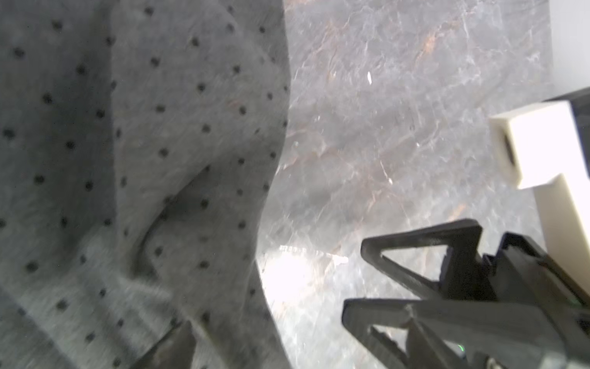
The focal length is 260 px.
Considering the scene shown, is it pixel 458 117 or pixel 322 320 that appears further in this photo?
pixel 458 117

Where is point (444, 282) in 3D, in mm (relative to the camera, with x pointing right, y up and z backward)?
(102, -63, -177)

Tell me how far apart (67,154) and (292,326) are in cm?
18.2

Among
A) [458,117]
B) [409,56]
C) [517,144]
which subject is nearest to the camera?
[517,144]

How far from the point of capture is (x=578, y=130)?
102 millimetres

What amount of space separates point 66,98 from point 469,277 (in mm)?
259

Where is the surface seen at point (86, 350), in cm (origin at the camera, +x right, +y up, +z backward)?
(-11.8, -8.8, -14.8)

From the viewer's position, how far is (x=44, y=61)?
13.2 centimetres

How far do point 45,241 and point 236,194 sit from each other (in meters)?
0.102

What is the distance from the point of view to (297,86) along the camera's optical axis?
0.193 metres

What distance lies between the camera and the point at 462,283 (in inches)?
6.84

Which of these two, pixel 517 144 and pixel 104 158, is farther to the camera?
pixel 104 158

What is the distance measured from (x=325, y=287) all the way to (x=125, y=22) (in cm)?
21.6

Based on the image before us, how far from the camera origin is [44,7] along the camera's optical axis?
130 millimetres

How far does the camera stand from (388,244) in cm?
18.2

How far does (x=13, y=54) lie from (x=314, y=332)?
0.248 meters

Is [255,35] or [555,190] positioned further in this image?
[255,35]

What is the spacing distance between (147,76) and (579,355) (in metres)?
0.225

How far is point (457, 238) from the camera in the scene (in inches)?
6.73

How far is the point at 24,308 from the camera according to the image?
5.36 inches

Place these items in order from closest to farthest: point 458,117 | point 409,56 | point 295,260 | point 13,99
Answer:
1. point 13,99
2. point 295,260
3. point 409,56
4. point 458,117

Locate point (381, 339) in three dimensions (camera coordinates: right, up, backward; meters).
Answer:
(0.044, -0.074, -0.132)

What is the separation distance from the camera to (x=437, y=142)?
0.263 metres
